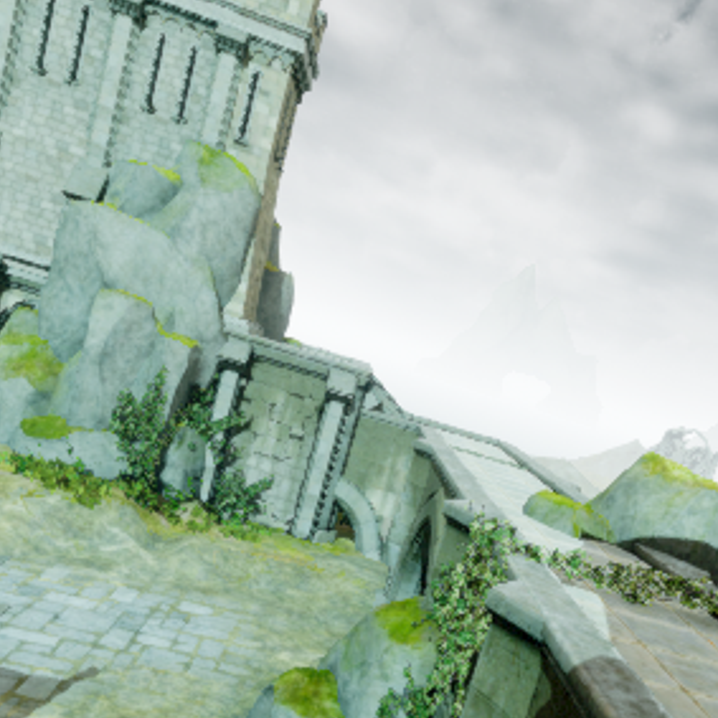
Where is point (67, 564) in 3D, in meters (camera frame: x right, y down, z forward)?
(-7.00, 5.11, 20.32)

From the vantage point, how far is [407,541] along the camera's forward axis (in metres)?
21.5

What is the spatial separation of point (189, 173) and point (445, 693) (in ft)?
66.4

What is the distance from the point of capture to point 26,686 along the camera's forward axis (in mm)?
13920

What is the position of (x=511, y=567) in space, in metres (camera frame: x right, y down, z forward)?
(1.94, 2.66, 9.94)

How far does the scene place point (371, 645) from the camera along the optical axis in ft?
42.1

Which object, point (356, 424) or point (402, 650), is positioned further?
point (356, 424)

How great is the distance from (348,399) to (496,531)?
1629 cm

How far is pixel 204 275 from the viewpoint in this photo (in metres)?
27.0

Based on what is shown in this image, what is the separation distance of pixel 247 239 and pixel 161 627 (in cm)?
1391

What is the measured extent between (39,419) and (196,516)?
5282mm

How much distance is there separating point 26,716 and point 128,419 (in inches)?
526

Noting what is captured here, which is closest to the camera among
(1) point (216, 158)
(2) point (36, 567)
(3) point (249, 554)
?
(2) point (36, 567)

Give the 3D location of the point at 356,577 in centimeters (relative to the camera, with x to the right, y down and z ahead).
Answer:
(-8, 687, 2490)

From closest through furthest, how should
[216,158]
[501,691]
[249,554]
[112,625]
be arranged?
1. [501,691]
2. [112,625]
3. [249,554]
4. [216,158]

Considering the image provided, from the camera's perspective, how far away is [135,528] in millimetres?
23113

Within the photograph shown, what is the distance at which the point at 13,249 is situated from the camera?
91.9 feet

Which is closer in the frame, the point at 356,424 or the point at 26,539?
the point at 26,539

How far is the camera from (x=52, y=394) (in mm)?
26510

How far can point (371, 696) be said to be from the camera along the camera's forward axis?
12.2m

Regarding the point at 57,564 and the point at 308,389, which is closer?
the point at 57,564

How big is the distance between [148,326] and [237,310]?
3.31 meters

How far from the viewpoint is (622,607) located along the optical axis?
10.2 meters
